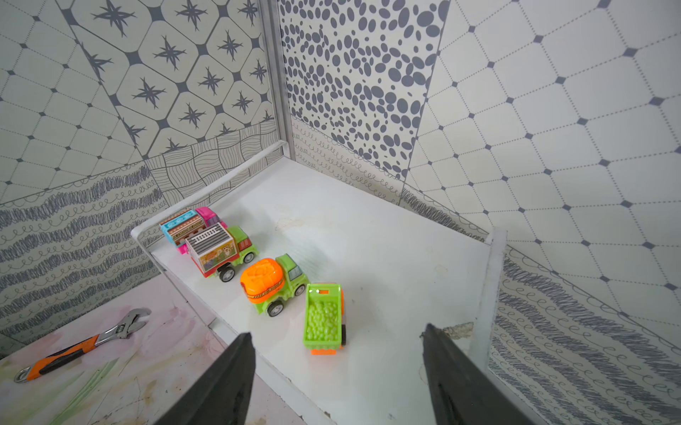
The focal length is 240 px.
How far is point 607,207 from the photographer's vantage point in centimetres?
24.8

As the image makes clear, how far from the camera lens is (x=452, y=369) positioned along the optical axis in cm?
7.4

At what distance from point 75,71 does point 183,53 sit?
16.4cm

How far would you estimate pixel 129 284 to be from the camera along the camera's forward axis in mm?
604

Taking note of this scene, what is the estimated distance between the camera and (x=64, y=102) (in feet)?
1.26

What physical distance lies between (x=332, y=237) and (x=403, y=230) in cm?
7.6

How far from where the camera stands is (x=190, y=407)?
61 mm

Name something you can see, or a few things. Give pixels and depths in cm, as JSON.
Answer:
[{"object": "shelf", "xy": [386, 227], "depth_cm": 25.9}]

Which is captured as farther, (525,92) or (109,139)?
(109,139)

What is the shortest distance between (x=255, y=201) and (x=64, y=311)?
2.010ft

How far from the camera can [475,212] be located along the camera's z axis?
0.36 m

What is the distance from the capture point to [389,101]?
39.4cm

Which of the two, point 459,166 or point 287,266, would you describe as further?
point 459,166

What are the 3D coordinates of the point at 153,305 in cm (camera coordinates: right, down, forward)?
(-41.7, 20.6, 53.8)

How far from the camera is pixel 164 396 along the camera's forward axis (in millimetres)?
424

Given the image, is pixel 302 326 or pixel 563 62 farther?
pixel 563 62

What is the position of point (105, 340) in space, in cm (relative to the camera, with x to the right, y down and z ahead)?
(-46.7, 24.9, 47.9)

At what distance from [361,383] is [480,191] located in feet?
0.96
